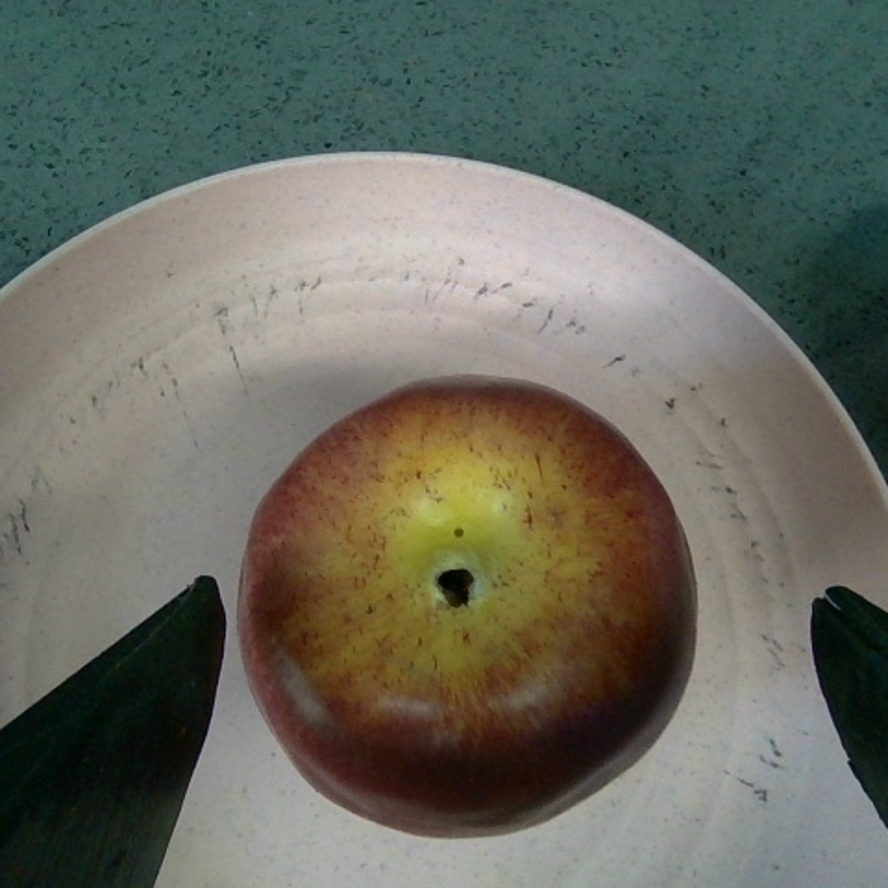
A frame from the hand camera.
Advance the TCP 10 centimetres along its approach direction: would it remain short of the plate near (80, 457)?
Nope

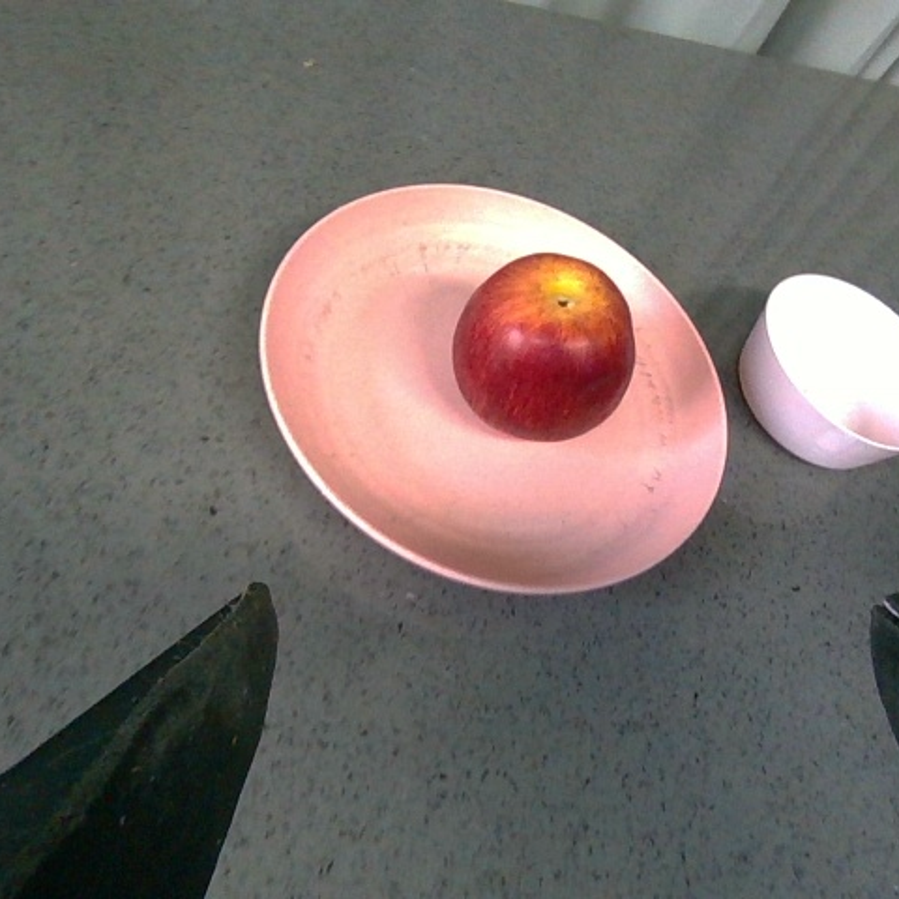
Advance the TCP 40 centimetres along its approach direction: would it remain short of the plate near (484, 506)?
Nope

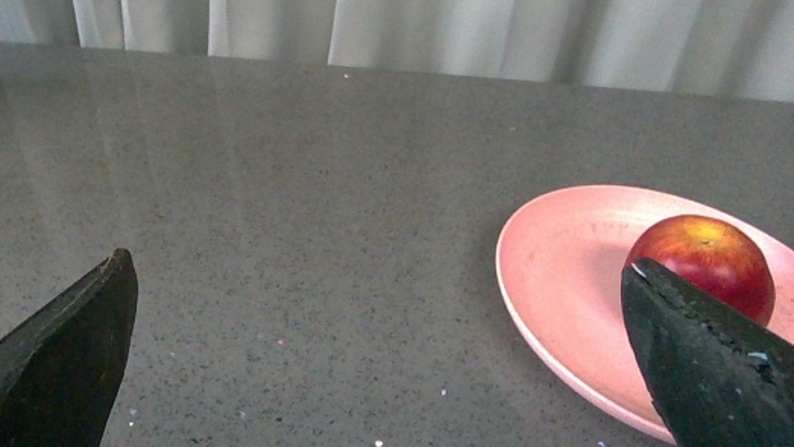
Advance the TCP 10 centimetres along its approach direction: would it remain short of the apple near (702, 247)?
Yep

